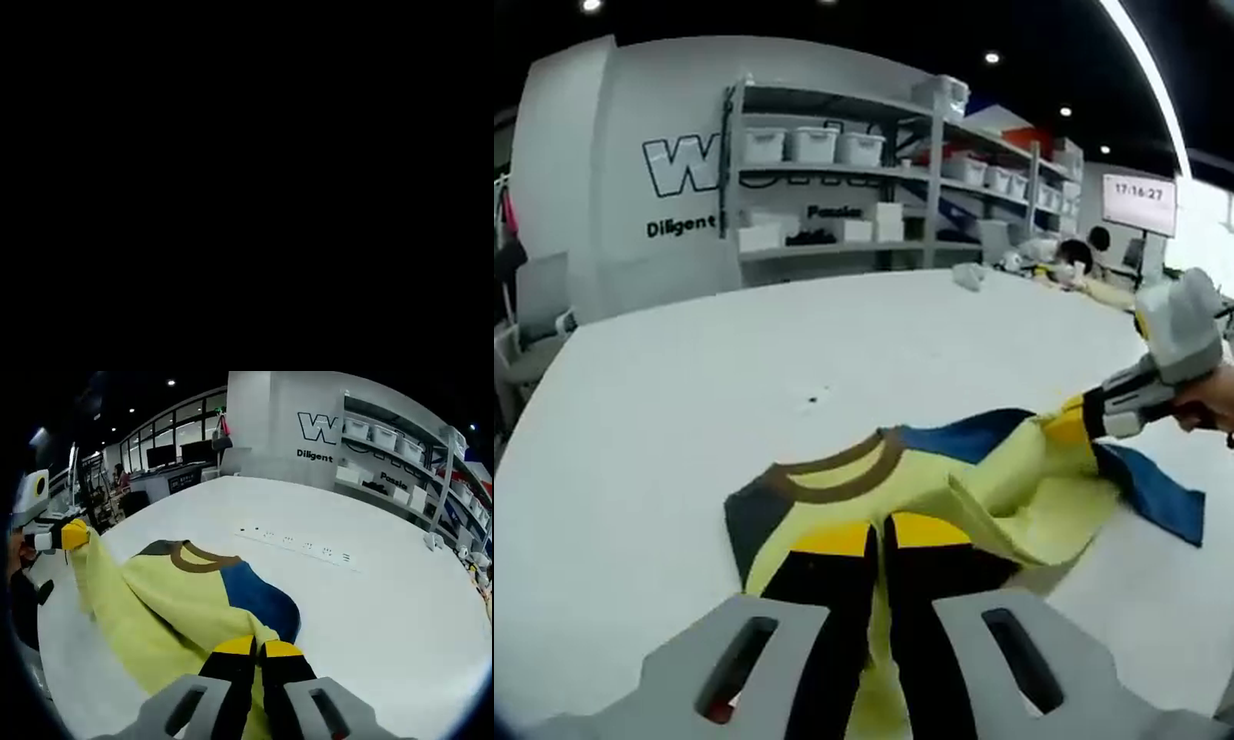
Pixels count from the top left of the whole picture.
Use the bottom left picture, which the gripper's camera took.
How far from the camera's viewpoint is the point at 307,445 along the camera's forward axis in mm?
1782

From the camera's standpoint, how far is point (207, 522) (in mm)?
386

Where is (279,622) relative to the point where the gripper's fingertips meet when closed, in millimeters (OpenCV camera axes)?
(16, 8, 38)

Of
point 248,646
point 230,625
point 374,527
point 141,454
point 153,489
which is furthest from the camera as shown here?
point 141,454

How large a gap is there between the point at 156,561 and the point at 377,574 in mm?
418

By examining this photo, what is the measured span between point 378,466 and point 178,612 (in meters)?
2.647

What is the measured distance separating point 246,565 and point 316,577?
11.4 cm

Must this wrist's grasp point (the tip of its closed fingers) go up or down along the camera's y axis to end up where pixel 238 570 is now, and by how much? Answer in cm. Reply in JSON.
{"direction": "up", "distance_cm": 4.5}

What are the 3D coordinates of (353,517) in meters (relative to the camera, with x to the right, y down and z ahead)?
(0.331, -0.152, 0.457)

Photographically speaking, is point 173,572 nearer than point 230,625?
No

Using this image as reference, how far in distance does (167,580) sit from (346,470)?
1.908 m

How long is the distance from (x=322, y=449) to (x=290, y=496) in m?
1.952

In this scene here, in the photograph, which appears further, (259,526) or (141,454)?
(141,454)

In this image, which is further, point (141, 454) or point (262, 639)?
point (141, 454)

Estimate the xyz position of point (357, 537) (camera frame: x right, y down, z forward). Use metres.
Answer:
(0.265, -0.067, 0.356)

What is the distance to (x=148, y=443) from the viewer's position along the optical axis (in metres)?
2.984

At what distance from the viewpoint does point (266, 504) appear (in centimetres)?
48.9

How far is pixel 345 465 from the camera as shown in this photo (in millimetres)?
1455

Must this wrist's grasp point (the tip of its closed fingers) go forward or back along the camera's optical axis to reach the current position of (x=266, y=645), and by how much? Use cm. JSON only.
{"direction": "back", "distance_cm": 3.3}

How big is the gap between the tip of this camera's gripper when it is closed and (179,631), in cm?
9.0

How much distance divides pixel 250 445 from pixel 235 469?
1.595 ft

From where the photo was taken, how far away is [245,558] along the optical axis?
0.279m

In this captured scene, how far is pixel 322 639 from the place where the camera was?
6.57 inches

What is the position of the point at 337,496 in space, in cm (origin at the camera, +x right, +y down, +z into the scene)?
(39.8, -32.6, 66.2)

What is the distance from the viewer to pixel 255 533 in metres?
0.347

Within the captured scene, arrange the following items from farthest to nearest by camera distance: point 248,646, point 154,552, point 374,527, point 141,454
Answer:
point 141,454 → point 374,527 → point 154,552 → point 248,646

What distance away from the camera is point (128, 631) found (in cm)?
14.3
